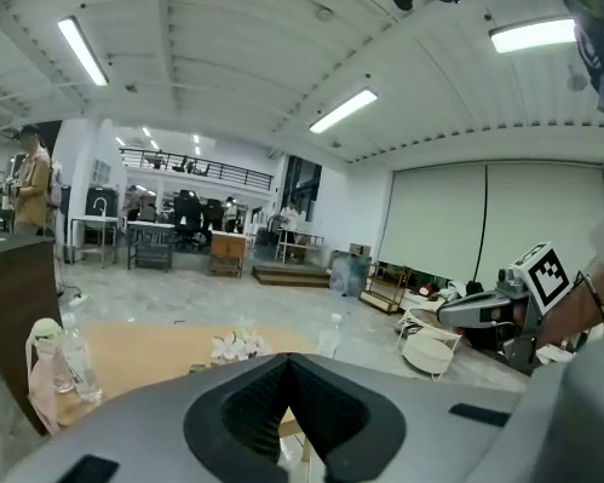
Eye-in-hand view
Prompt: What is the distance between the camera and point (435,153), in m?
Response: Somewhere near 2.637 m.

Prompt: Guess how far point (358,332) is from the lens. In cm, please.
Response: That's 187.4 cm.

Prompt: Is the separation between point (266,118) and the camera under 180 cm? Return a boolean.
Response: false

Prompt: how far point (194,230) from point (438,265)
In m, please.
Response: It comes to 4.675 m.

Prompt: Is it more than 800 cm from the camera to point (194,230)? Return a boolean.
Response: false

